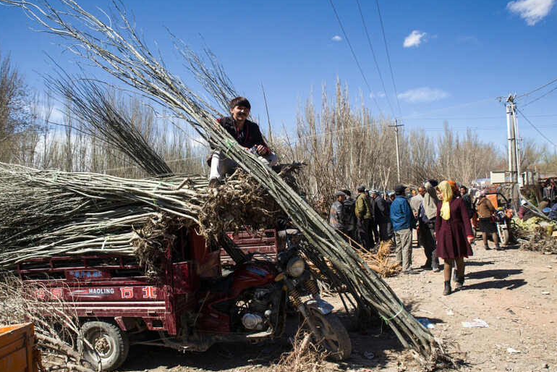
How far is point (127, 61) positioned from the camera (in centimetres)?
403

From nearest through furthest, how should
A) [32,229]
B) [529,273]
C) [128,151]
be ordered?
[32,229]
[128,151]
[529,273]

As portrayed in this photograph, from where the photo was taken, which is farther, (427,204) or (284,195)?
(427,204)

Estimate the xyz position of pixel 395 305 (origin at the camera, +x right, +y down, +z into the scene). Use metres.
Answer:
(1.13, 1.15, 3.59)

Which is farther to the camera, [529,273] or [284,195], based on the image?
[529,273]

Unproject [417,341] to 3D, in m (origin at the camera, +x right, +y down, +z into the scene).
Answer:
(1.31, 1.47, 3.52)

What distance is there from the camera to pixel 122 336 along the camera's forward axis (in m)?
3.97

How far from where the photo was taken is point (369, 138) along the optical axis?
15975mm

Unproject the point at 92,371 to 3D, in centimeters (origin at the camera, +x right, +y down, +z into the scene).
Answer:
(-165, 164, 322)

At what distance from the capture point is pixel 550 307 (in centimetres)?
509

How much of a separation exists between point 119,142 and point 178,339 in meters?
2.77

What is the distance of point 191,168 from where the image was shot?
1482 cm

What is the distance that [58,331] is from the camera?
13.5ft

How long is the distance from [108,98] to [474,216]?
9.51m

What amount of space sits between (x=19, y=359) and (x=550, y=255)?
10.0m

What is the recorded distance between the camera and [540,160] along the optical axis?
46.2 metres

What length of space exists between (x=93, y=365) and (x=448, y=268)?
515 cm

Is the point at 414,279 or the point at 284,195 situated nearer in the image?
the point at 284,195

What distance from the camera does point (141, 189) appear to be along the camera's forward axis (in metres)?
3.91

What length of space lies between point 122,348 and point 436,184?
6252 millimetres

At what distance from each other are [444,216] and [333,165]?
5.72m

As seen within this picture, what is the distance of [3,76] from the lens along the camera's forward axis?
1301 cm

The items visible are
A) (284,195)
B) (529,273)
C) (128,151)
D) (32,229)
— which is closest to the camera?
(284,195)
